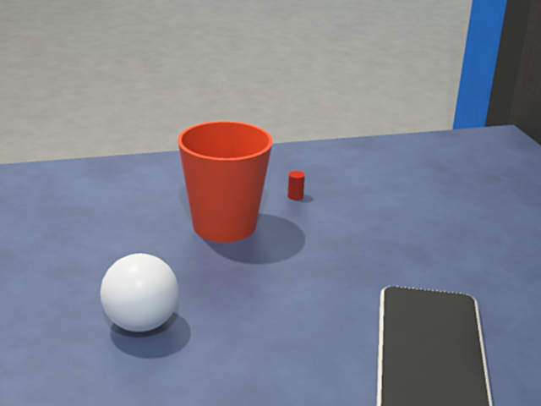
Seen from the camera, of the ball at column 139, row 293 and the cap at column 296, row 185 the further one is the cap.
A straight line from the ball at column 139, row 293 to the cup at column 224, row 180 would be 14.7 cm long.
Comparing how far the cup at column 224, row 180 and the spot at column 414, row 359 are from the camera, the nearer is the spot at column 414, row 359.
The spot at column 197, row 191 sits 69.4 cm from the camera.
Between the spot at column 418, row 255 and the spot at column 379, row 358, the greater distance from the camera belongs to the spot at column 418, row 255.
